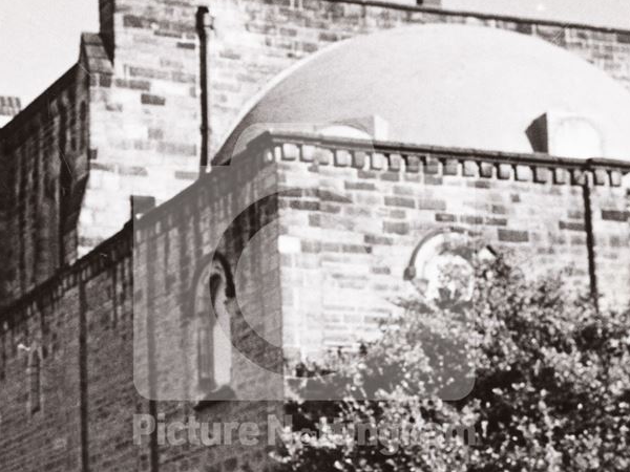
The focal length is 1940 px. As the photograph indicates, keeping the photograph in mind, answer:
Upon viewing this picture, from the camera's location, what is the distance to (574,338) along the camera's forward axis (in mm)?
24148

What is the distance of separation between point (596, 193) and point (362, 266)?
3.78 meters

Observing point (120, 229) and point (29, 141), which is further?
point (29, 141)

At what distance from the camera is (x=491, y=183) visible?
26.7 m

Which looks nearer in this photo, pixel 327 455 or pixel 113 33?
pixel 327 455

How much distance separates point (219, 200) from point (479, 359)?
188 inches

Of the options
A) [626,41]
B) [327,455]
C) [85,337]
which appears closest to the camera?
[327,455]

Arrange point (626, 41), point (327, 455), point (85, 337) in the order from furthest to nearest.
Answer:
point (626, 41) → point (85, 337) → point (327, 455)

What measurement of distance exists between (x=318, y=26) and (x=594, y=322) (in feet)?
42.6

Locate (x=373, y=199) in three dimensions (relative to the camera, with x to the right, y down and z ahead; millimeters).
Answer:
(777, -483, 25934)

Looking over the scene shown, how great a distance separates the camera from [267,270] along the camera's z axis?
25.3 metres

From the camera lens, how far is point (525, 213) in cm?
2680

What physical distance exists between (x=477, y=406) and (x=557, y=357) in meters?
1.13

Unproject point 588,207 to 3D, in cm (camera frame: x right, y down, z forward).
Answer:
(382, -40, 2715)

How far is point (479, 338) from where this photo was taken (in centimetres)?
2372

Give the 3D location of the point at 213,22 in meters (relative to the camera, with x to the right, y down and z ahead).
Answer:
(-1.81, -3.82, 34.83)

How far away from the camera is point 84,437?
3047cm

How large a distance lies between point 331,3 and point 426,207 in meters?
10.5

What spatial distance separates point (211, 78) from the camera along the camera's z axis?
113 feet

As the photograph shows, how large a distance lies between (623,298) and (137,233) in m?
7.13

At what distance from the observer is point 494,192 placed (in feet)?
87.6

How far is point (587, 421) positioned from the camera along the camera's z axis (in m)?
23.6

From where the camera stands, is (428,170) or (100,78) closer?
(428,170)
